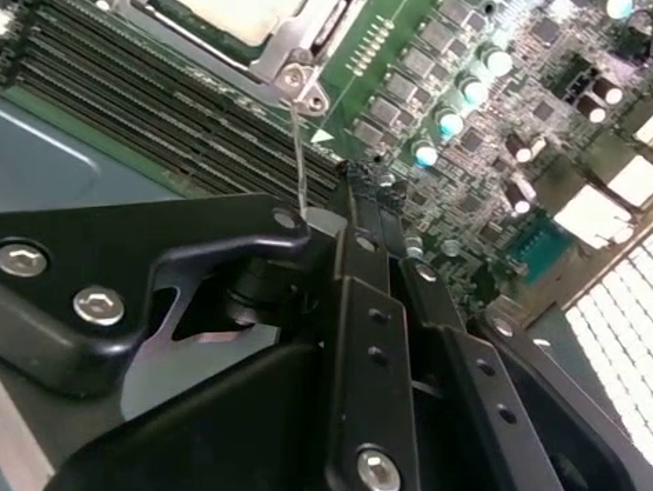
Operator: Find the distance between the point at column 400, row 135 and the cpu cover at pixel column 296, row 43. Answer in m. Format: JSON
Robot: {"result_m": 0.05}
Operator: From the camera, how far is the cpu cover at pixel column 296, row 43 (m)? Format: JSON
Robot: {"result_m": 0.19}
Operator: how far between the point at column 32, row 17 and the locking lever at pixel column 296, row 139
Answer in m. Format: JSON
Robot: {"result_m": 0.10}
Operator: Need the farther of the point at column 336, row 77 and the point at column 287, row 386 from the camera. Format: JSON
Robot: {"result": "point at column 336, row 77"}
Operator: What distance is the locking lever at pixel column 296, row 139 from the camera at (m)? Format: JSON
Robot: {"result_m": 0.21}
